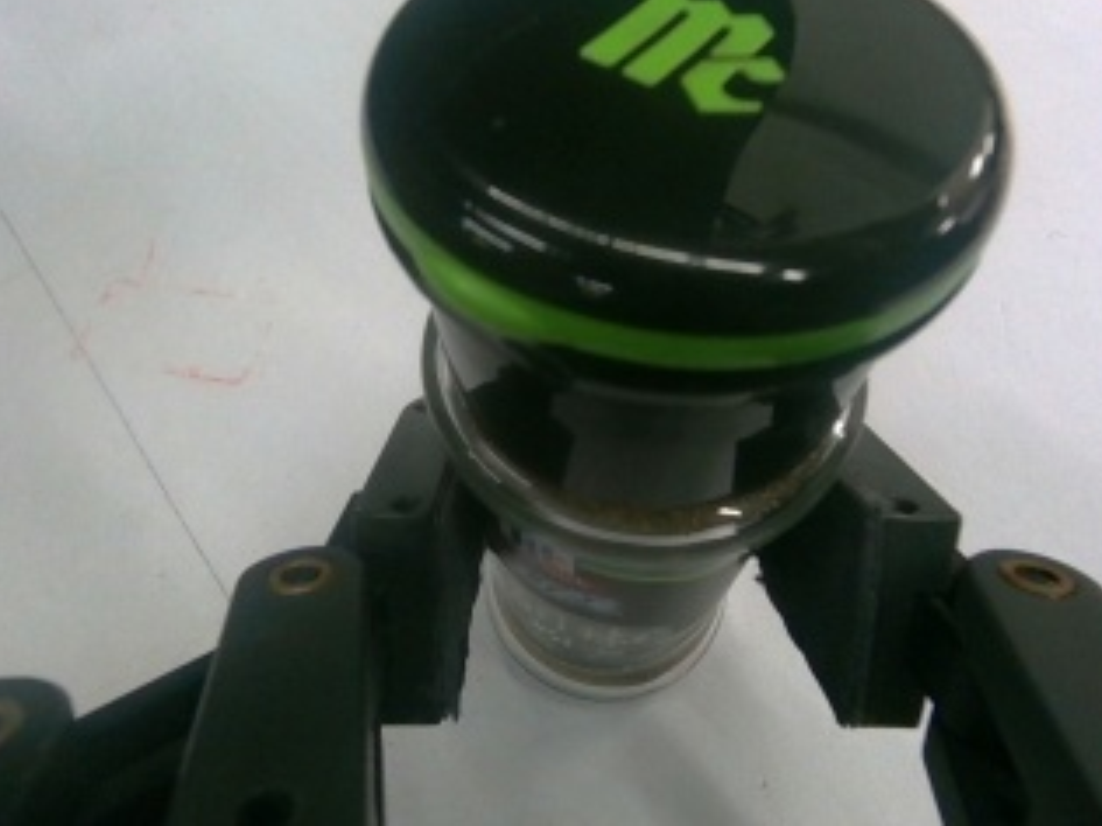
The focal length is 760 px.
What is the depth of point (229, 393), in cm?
16.3
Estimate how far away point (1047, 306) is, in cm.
17.1
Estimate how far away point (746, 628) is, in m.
0.136
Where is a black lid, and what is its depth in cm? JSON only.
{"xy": [690, 169], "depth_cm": 4.0}
